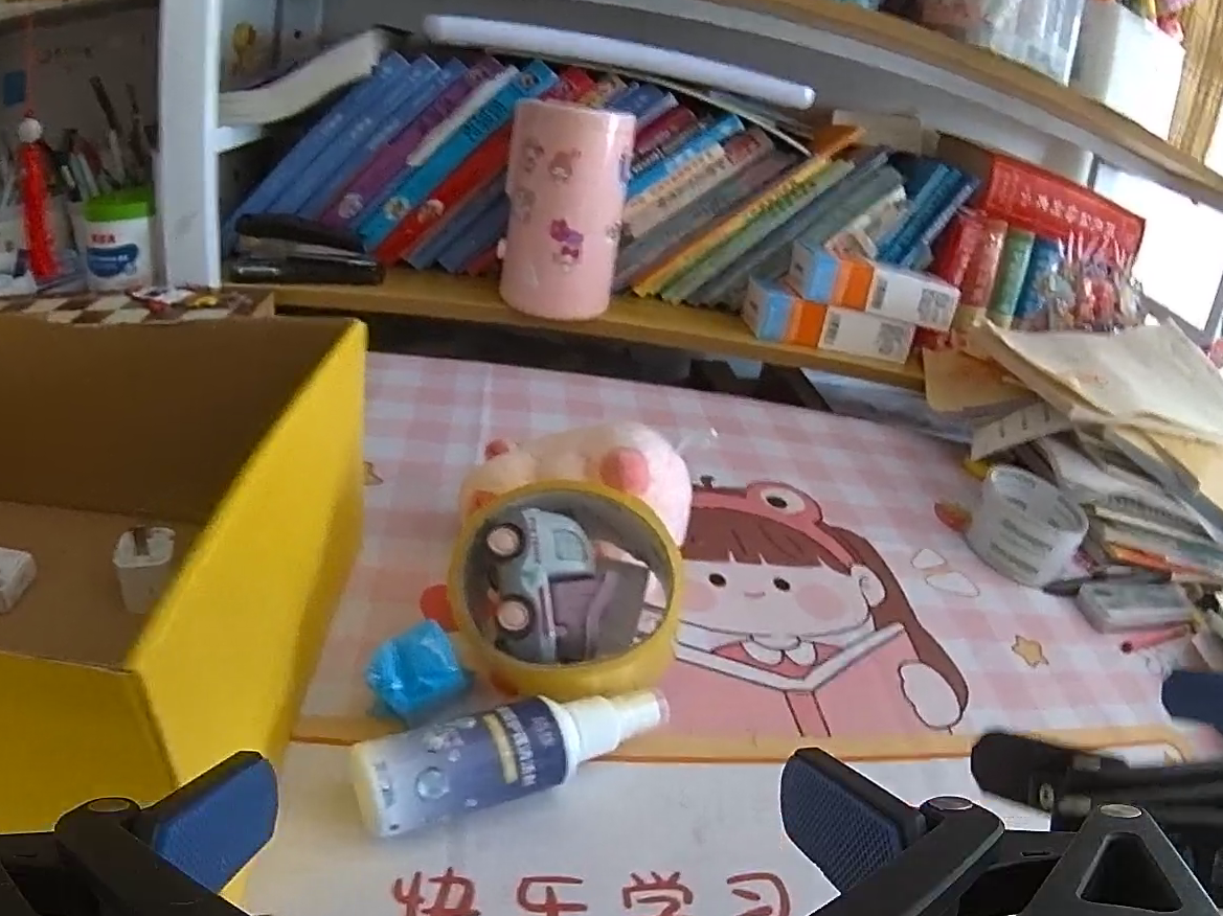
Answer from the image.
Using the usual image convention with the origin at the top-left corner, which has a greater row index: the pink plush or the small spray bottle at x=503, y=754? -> the small spray bottle
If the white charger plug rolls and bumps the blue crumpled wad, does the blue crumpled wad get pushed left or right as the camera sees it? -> right
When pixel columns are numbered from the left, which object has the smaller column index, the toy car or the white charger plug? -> the white charger plug
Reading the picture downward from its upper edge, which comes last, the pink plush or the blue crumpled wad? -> the blue crumpled wad
